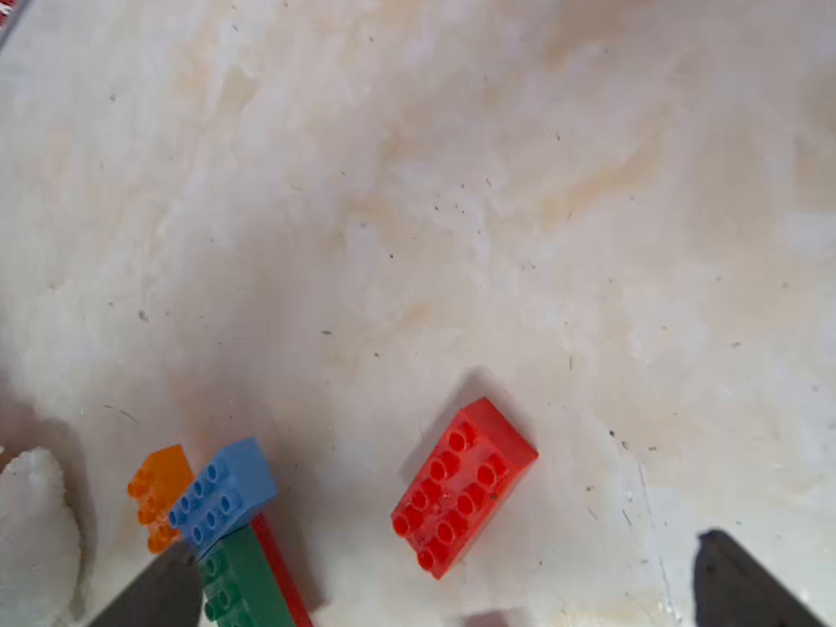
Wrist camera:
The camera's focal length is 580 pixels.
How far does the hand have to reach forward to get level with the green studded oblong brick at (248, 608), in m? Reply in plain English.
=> The along-axis distance from the fingertips to the green studded oblong brick at (248, 608) works out to 0.119 metres.
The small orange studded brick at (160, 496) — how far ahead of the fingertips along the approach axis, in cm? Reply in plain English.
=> The forward distance from the fingertips along the gripper's pointing direction to the small orange studded brick at (160, 496) is 17.3 centimetres.
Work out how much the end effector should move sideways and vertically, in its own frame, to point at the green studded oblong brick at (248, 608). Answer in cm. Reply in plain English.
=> The sideways and vertical offset from the gripper's axis to the green studded oblong brick at (248, 608) is 9.4 centimetres to the left and 18.6 centimetres down.
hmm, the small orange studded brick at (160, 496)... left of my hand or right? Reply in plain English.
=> To line up with the small orange studded brick at (160, 496), the gripper must shift left.
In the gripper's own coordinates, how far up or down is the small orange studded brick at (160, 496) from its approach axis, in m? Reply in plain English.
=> For the arm to point straight at the small orange studded brick at (160, 496), its up/down shift in the tool frame is 0.176 metres down.
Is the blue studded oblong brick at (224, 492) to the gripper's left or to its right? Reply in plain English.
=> Compared with the jaws, the blue studded oblong brick at (224, 492) is off to the left.
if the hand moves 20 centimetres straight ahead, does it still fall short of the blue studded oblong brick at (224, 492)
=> No.
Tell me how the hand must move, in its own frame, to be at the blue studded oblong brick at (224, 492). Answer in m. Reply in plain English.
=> In the end effector's own frame, reaching the blue studded oblong brick at (224, 492) takes a move of 0.106 metres to the left, 0.139 metres down and 0.143 metres forward.
